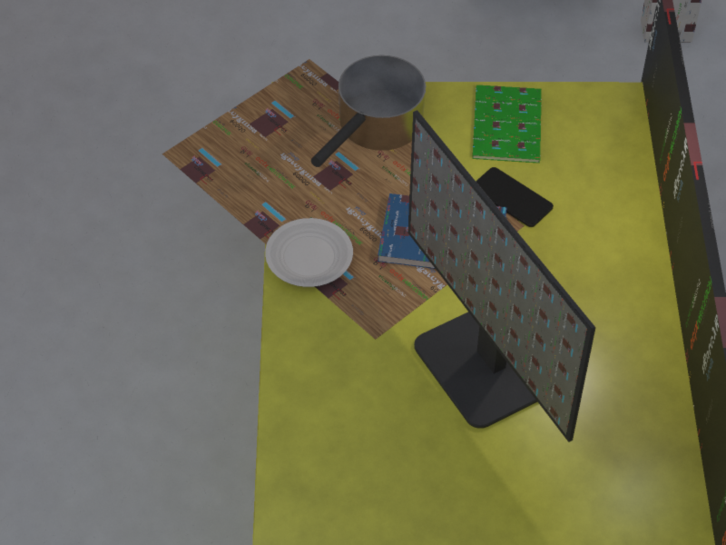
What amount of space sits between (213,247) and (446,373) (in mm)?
1135

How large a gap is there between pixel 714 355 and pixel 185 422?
1315 millimetres

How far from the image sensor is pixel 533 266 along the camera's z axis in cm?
244.3

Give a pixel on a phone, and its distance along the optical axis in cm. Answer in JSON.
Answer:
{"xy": [515, 197], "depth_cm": 304.6}

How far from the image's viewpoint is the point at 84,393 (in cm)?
353.0

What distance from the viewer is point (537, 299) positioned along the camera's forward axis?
97.51 inches

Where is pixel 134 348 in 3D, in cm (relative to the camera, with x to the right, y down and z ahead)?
(-51.4, 17.1, 360.6)

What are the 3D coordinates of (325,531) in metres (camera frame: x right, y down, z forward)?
(-0.061, 0.423, 2.614)

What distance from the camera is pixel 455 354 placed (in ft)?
9.25

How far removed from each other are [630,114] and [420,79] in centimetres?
42.9

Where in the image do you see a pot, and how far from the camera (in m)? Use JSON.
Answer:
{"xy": [377, 104], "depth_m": 3.200}

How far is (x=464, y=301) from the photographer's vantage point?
2.75 m

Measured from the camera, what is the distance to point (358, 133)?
3.11 meters

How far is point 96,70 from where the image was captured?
163.23 inches

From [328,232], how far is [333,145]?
0.533ft

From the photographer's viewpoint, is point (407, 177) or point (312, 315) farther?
point (407, 177)

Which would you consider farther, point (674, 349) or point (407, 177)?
point (407, 177)

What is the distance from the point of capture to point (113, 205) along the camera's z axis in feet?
12.68

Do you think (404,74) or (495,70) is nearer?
(404,74)
